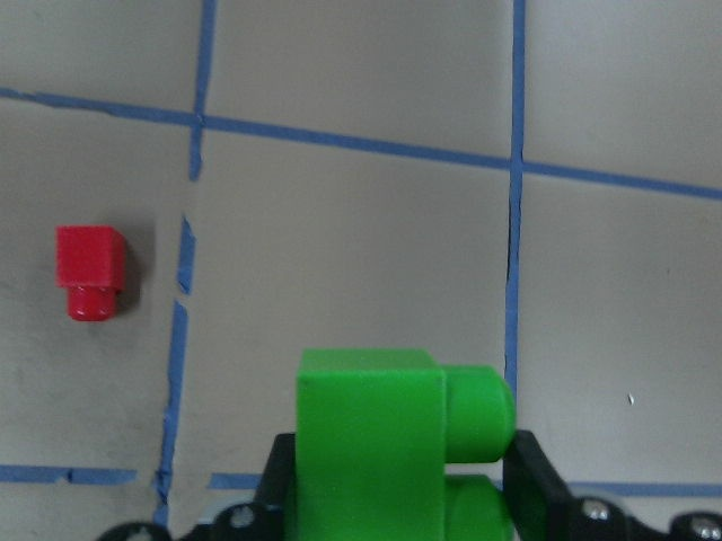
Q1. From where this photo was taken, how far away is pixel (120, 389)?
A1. 34.6 centimeters

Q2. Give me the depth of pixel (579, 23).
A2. 44.8 centimeters

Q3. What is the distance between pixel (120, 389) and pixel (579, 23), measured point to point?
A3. 46.5 centimeters

